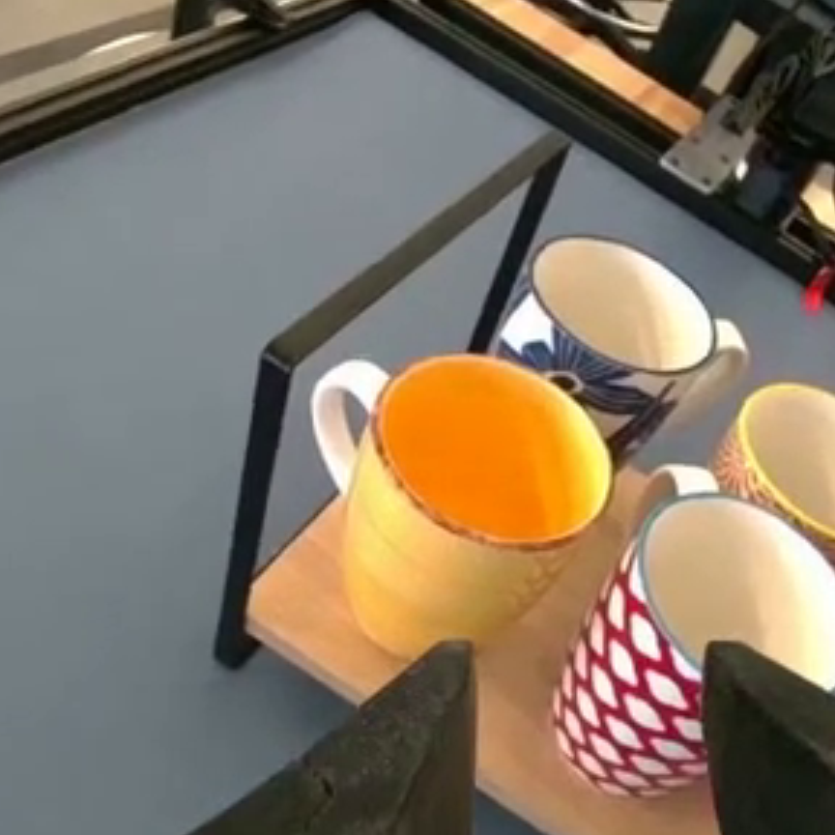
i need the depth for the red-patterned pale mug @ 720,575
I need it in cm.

32.9

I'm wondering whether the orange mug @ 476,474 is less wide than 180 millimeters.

yes

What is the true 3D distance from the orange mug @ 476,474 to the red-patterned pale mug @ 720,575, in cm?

9.6

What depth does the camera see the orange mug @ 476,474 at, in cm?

35.0

